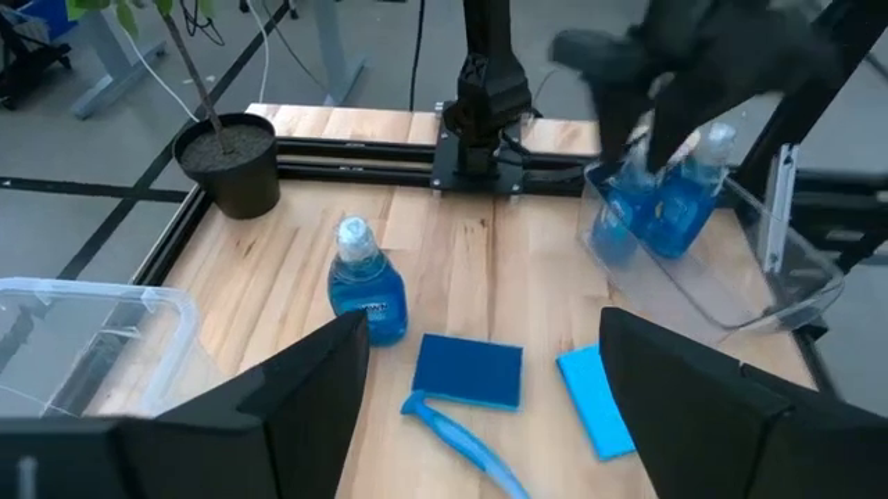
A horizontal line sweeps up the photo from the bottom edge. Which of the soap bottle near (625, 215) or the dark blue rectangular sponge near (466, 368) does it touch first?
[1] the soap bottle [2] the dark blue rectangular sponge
2
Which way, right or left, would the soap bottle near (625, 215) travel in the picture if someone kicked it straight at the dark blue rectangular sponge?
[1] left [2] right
1
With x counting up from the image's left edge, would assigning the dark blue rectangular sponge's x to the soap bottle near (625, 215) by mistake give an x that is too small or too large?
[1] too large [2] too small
2
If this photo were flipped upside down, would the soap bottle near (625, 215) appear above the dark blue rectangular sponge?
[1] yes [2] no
2
